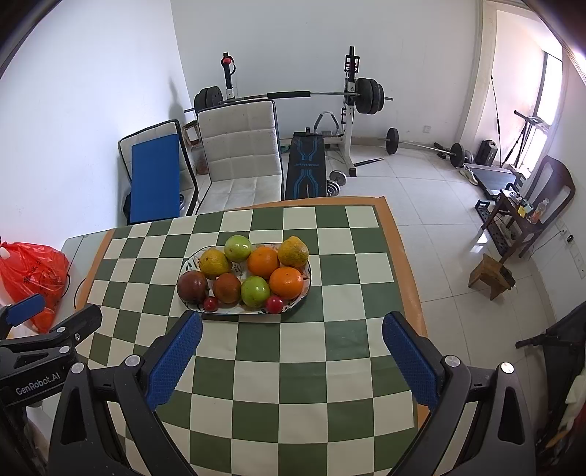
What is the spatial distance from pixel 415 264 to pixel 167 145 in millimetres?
1597

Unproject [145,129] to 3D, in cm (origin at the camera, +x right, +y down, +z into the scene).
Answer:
(-79.0, -64.5, 91.0)

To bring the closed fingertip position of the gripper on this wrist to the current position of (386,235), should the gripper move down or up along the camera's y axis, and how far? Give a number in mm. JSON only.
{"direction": "up", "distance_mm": 67}

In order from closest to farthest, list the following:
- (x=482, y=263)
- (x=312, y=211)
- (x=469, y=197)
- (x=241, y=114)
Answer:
1. (x=312, y=211)
2. (x=241, y=114)
3. (x=482, y=263)
4. (x=469, y=197)

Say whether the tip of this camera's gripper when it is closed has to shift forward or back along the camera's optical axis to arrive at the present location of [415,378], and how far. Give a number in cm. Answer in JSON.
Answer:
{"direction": "back", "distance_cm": 5.7}

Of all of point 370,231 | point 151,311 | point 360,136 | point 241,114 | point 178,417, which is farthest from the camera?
point 360,136

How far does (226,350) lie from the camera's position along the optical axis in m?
0.375

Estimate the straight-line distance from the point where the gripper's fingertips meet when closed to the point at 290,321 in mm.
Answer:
294

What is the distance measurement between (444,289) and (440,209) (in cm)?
76.9

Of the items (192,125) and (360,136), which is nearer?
(192,125)

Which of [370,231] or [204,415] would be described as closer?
[204,415]

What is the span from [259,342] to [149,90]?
1.761 metres

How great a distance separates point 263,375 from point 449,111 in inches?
115.19

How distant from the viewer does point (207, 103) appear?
138.8 cm

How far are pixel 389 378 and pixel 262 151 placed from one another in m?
1.093

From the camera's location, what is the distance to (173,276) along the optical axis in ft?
1.566

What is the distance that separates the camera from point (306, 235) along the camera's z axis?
1.728 feet

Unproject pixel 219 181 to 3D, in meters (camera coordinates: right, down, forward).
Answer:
(-0.401, -0.375, 1.186)

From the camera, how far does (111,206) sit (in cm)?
92.1

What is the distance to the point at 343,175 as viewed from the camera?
1677mm

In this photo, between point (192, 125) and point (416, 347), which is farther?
point (192, 125)

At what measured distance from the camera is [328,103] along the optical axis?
1814 millimetres

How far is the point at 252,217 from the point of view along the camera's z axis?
57.1 centimetres

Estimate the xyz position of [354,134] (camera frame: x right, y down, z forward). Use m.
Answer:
(0.684, -1.223, 2.142)

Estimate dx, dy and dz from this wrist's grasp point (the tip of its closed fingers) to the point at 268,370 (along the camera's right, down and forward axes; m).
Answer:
(-0.040, 0.175, 0.223)

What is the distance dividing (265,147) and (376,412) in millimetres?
1139

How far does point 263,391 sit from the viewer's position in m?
0.328
